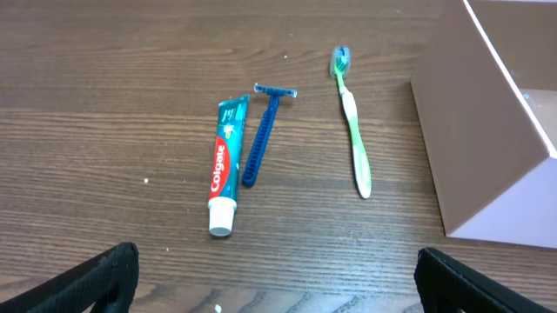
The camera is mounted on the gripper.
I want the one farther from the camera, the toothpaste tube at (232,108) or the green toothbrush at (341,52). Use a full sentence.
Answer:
When the toothpaste tube at (232,108) and the green toothbrush at (341,52) are compared by camera distance, the farther is the green toothbrush.
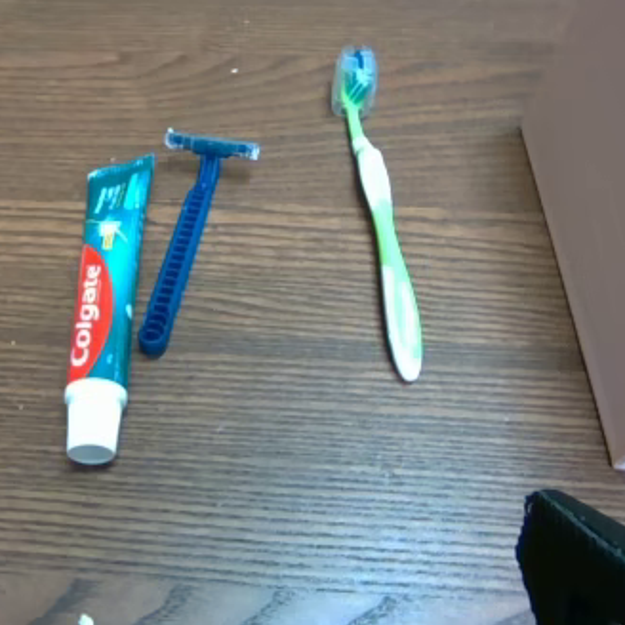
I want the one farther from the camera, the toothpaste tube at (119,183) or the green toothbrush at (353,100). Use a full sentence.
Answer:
When the toothpaste tube at (119,183) and the green toothbrush at (353,100) are compared by camera distance, the farther is the green toothbrush.
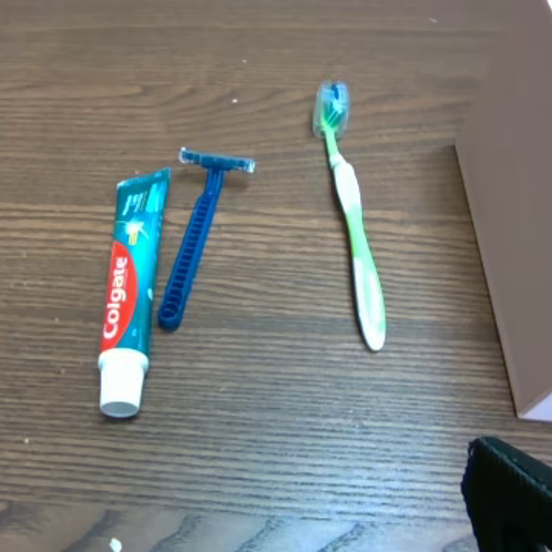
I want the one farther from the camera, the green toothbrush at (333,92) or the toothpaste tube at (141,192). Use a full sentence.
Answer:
When the green toothbrush at (333,92) and the toothpaste tube at (141,192) are compared by camera distance, the farther is the green toothbrush.
